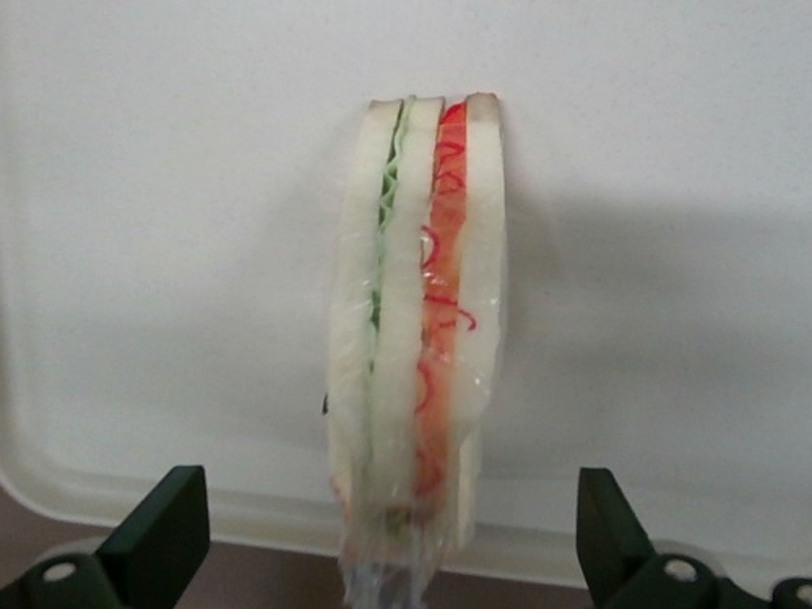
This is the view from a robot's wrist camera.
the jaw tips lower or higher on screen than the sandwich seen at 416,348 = lower
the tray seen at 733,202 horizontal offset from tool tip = 11.8 cm to the right
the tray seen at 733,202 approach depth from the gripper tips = 7.7 cm
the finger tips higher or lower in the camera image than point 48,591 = higher
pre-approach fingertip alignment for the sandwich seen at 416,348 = 0.5 cm to the right, 3.1 cm up
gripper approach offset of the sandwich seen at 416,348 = 1.3 cm
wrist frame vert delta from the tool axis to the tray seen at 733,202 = 6.7 cm up
